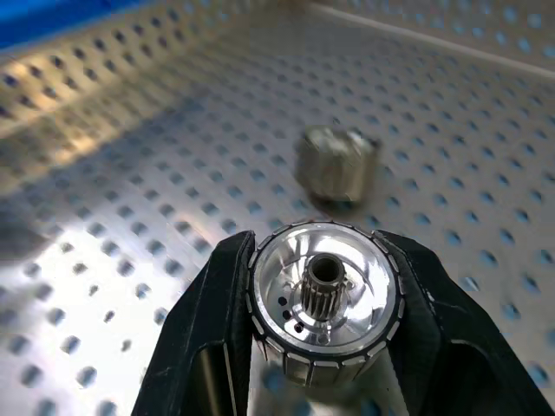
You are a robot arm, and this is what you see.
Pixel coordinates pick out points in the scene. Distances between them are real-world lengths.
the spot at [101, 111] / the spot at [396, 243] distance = 212 millimetres
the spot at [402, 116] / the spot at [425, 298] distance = 155 millimetres
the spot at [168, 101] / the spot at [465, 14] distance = 214 millimetres
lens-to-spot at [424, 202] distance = 155 millimetres
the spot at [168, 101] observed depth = 225 millimetres
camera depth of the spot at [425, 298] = 66 millimetres
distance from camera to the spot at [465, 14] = 234 millimetres
